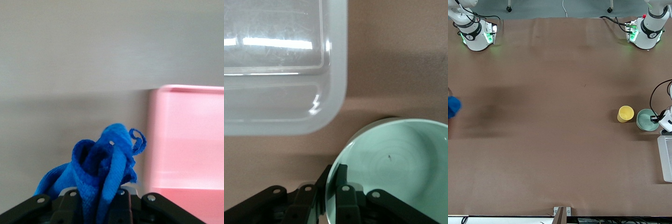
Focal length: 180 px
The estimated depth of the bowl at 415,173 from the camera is seven inches.
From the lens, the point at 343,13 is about five inches away.
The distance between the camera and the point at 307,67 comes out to six inches.
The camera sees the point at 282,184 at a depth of seven inches.
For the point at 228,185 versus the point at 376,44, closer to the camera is the point at 376,44.
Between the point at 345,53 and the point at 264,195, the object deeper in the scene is the point at 345,53.
